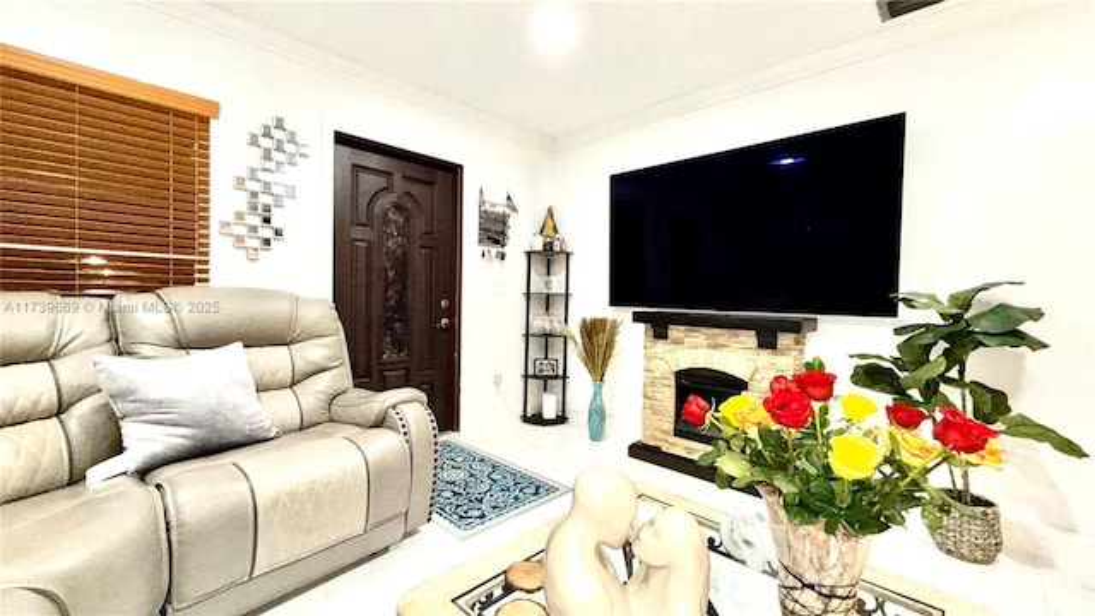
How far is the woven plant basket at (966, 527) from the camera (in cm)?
180.5
